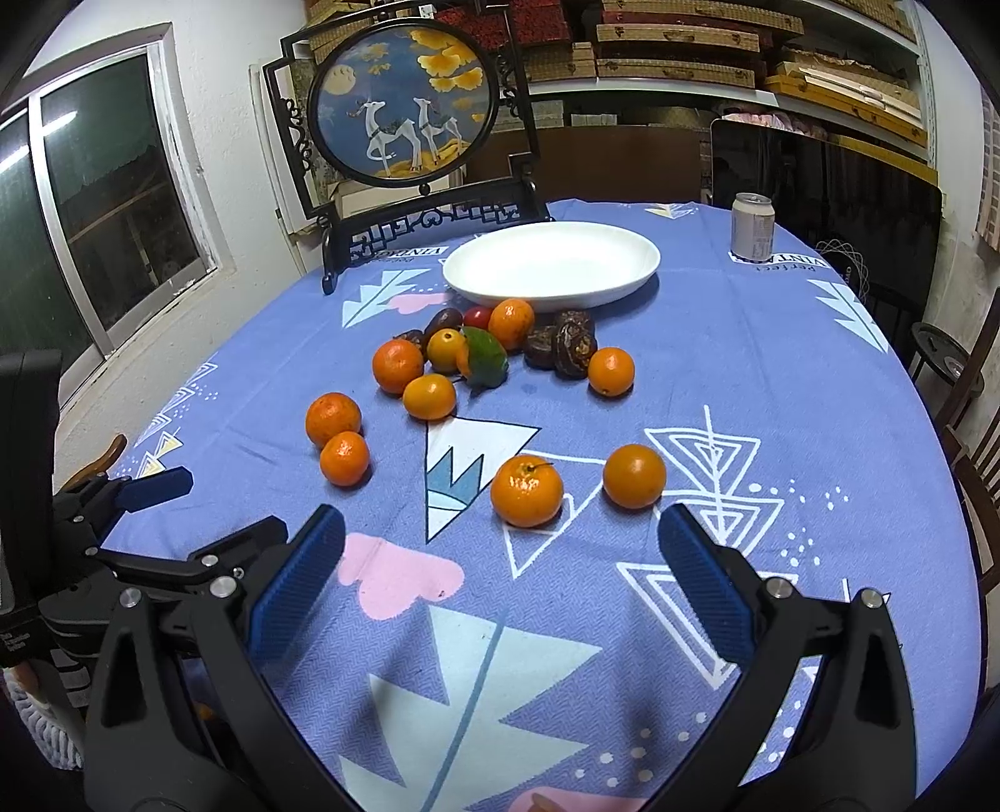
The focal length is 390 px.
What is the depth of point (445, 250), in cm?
59.2
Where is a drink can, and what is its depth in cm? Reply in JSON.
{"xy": [751, 210], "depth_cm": 38.5}
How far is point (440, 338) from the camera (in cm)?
31.9
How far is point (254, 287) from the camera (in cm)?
123.8
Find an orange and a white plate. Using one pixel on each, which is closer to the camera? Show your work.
Orange: pixel (525, 491), depth ≈ 19.7 cm
White plate: pixel (557, 266), depth ≈ 46.5 cm
Comparison: 19.7 < 46.5
Closer: orange
